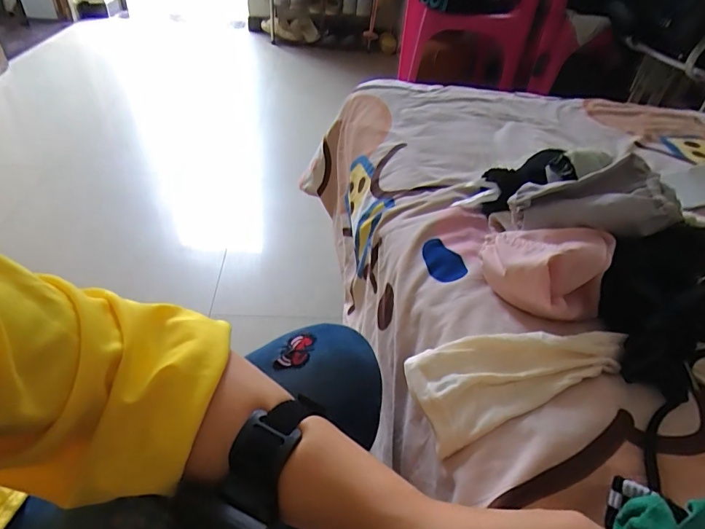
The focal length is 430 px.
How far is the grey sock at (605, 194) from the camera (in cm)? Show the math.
Endpoints: (518, 228), (665, 184)
Real size: about 14.5 cm
Size in pixels = sqrt((665 - 518)^2 + (228 - 184)^2) = 153 px
Distance = focal length * real size / size in pixels = 430 * 14.5 / 153 = 40.8 cm
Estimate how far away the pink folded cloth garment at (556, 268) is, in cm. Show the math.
Endpoints: (479, 256), (613, 256)
Real size: about 12.0 cm
Size in pixels = 613 - 479 = 134 px
Distance = focal length * real size / size in pixels = 430 * 12.0 / 134 = 38.5 cm
